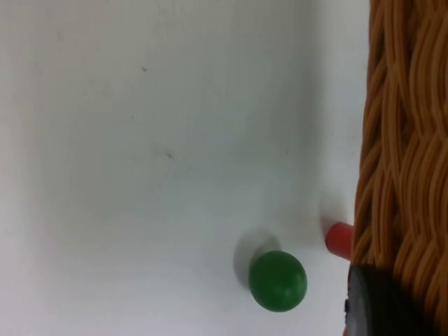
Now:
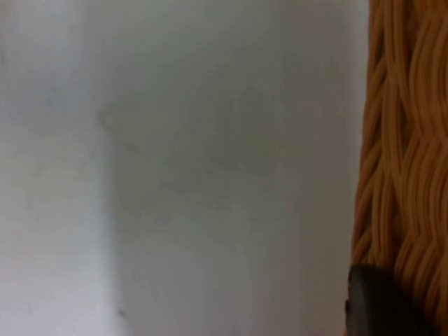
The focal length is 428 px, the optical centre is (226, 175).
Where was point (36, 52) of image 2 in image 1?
out of view
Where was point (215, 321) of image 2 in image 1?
[201, 94]
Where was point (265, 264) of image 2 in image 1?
[234, 70]
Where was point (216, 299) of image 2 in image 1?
[203, 80]
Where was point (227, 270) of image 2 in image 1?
[210, 65]
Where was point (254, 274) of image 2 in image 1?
[227, 74]
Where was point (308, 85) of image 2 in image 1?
out of view
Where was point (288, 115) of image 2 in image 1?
out of view
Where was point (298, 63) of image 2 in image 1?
out of view
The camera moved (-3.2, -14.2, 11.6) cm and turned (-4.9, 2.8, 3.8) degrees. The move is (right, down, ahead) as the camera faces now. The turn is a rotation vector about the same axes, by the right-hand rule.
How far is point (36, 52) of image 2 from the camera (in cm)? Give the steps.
In image 1: out of view, so can't triangulate
Depth by eye ≈ 13.9 cm
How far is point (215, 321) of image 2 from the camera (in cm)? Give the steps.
In image 1: (201, 94)
Lens distortion: small
Corrected for the turn = (201, 94) rotated by (4.9, -2.8, -3.8) degrees = (173, 58)
Parallax in y = 58 − 321 = -263 px
Pixels from centre = 58 − 175 = -117 px
Depth = (focal length × move down − pixels from centre × move ahead) ÷ parallax = (428 × (-14.2) − (-117) × 11.6) ÷ (-263) = (-6077.6 − (-1357.2)) ÷ (-263) = -4720.4 ÷ (-263) = 17.9 cm
